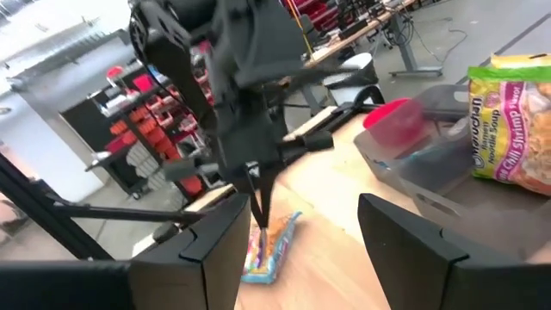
**In the wrist cam, what up/down offset separates the end effector's pointing axis from the noodle packet seen at <510, 91>? Measure in cm. Tell me briefly.**
1.6 centimetres up relative to the gripper axis.

**gripper has to go left to reach the noodle packet seen at <510, 91>? (yes/no)**
No.

**With 10 centimetres more along my pointing direction, would I still be short of the noodle packet seen at <510, 91>? (yes/no)**
Yes.

